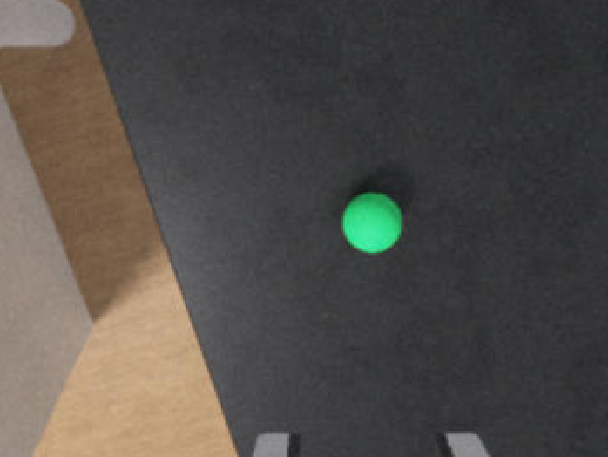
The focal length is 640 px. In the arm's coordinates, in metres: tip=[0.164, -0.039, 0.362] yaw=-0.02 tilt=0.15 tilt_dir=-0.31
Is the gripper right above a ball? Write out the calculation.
Ball: pixel (371, 222)
Where the gripper would land: (268, 167)
Gap right in the image ≈ 0.069 m
Gap up in the image ≈ -0.034 m
Image right, in the arm's axes = (cos(yaw), sin(yaw)) = (cos(-0.02), sin(-0.02)) = (1.000, -0.020)
Image up, in the arm's axes = (-sin(yaw), cos(yaw)) = (0.020, 1.000)
Move = gap right · image right + gap up · image up = 0.069 · (1.000, -0.020) + (-0.034) · (0.020, 1.000) = (0.068, -0.035) m
New position = tip + move = (0.164, -0.039) + (0.068, -0.035) = (0.232, -0.074) m
Length of the move = √(0.068² + (-0.035)²) = 0.076 m
Lined up (within 0.02 m)? 0.076 ≥ 0.02, so no
